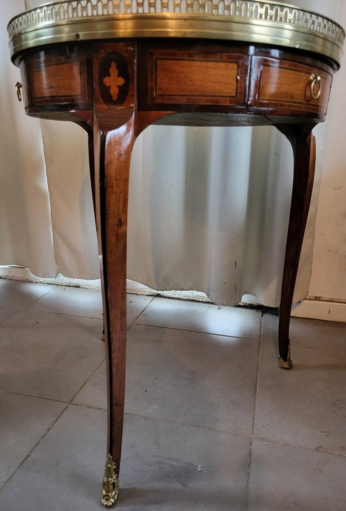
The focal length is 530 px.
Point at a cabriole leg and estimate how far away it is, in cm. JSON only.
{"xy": [295, 232], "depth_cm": 114.3}
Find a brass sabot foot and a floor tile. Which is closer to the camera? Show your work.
Brass sabot foot: pixel (110, 483), depth: about 82.8 cm
Floor tile: pixel (185, 378), depth: about 115.6 cm
Depths: 82.8 < 115.6
Closer: brass sabot foot
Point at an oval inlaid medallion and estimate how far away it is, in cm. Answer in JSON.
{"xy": [113, 78], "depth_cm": 72.6}
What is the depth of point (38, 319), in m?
1.458
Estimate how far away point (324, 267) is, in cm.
143.3
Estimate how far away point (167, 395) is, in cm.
109.1
